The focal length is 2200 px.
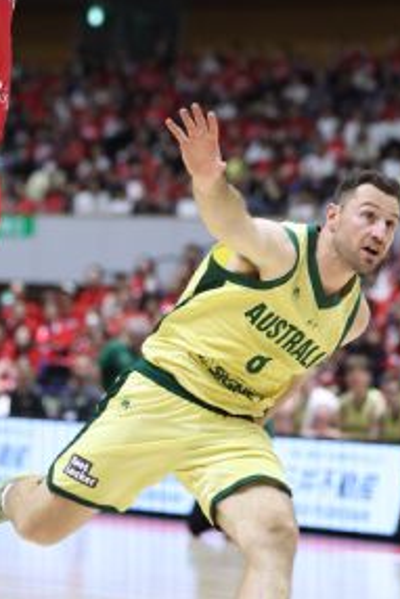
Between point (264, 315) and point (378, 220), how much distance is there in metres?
0.52

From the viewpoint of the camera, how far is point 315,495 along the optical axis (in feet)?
61.1

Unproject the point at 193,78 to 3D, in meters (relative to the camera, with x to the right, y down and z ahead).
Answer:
(-0.10, -3.65, 36.24)

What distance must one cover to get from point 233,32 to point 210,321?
32926 millimetres

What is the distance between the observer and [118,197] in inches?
1265

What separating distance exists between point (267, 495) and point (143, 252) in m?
23.7

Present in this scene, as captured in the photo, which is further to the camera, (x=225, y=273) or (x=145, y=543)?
(x=145, y=543)

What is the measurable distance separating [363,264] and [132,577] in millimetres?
6820

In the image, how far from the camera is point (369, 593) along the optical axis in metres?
13.4

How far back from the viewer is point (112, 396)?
773 centimetres

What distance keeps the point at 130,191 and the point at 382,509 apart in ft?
46.0

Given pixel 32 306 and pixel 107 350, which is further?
pixel 32 306

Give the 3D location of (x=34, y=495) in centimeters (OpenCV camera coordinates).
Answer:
(-58, 69, 775)

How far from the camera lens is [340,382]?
20886mm

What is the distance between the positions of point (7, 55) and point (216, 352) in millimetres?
1232

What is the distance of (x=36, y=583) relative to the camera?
41.7 ft

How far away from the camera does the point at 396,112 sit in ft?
106

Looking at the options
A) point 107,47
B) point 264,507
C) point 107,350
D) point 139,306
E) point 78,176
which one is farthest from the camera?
point 107,47

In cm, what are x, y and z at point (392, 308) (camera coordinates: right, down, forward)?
(210, 10, 2401)

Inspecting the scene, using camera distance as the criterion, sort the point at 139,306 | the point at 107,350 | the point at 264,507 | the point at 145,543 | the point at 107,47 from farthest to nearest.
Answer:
the point at 107,47 → the point at 139,306 → the point at 107,350 → the point at 145,543 → the point at 264,507

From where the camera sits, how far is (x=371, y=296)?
25.4m

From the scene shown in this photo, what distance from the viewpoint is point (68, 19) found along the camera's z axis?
135 ft

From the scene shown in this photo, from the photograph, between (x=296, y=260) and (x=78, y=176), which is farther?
(x=78, y=176)
